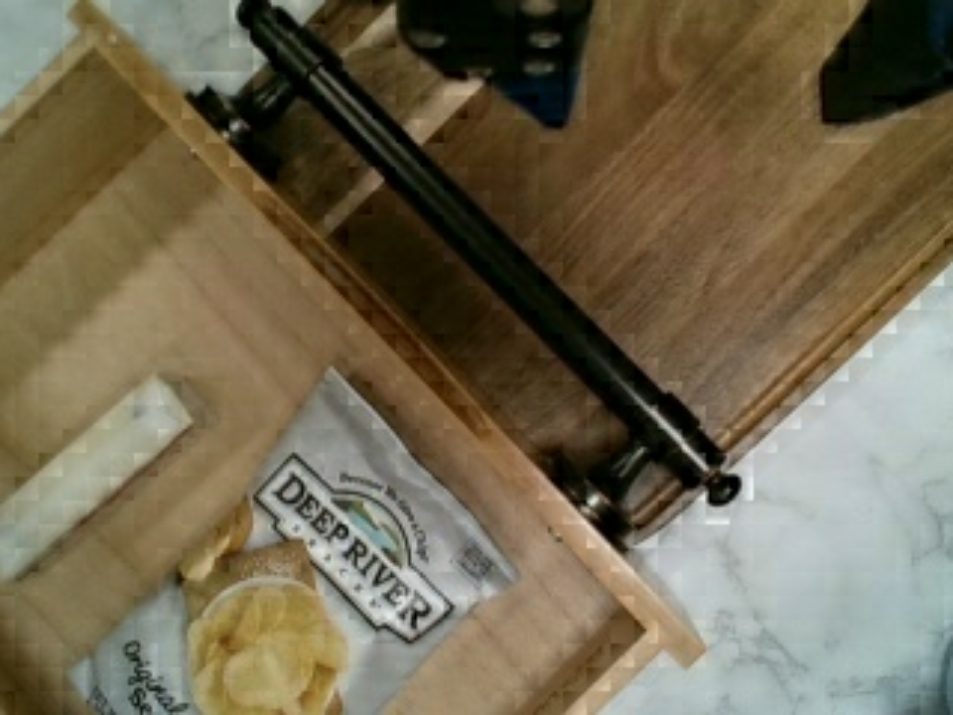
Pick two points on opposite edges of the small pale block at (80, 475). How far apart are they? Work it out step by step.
Real size ≈ 3.0 cm
Edges: (59, 451), (102, 501)
Size in the image = √((102 - 59)² + (501 - 451)²) = 66 px
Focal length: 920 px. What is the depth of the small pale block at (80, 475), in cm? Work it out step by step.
Depth = focal length · real size / size in the image = 920 · 3.0 / 66 = 41.8 cm
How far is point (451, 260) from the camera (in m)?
0.461
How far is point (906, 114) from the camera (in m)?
0.445
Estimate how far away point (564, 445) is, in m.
0.450
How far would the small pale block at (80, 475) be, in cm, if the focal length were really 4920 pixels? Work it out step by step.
Depth = focal length · real size / size in the image = 4920 · 3.0 / 66 = 223.6 cm
